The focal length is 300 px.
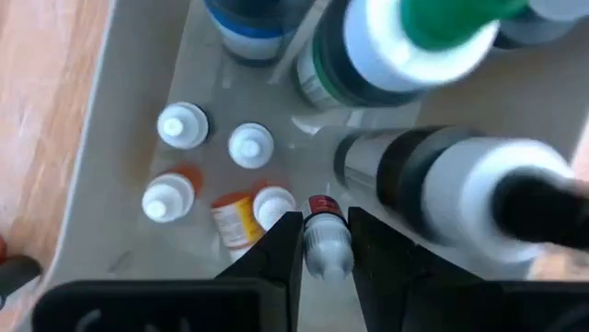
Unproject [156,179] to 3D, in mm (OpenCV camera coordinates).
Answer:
(-53, 4, 114)

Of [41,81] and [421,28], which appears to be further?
[41,81]

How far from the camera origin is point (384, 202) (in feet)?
0.297

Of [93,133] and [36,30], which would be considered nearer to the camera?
[93,133]

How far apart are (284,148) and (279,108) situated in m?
0.020

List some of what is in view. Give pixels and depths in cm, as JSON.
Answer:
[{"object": "wide bottles", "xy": [433, 55], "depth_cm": 5.4}]

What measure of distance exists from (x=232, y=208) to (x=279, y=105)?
0.056 meters

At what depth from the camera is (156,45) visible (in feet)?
0.389

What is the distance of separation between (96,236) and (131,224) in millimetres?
30

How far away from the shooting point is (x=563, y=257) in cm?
18.9

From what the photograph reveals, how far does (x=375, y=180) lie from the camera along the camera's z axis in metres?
0.095

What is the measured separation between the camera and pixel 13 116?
0.135 m

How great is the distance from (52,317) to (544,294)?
60mm

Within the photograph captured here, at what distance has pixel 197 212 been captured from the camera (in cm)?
15.3

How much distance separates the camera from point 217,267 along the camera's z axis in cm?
15.9

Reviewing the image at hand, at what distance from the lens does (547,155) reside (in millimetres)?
60

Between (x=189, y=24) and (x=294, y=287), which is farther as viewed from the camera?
(x=189, y=24)

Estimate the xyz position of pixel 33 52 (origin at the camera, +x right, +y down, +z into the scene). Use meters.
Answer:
(-0.118, -0.052, 0.132)
